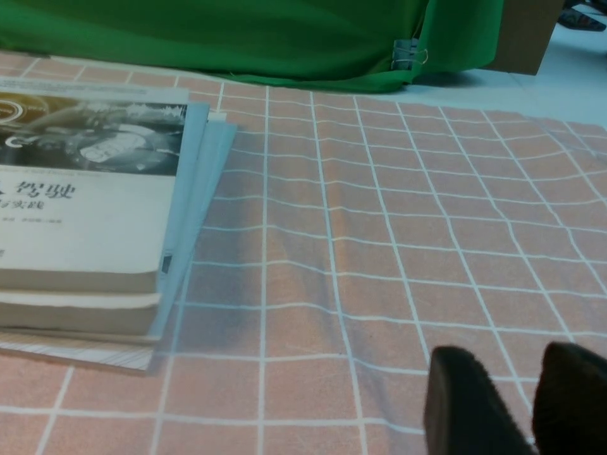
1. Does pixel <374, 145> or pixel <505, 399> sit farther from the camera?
pixel <374, 145>
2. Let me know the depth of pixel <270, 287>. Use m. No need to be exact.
0.33 metres
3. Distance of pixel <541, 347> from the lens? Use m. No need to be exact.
0.31 metres
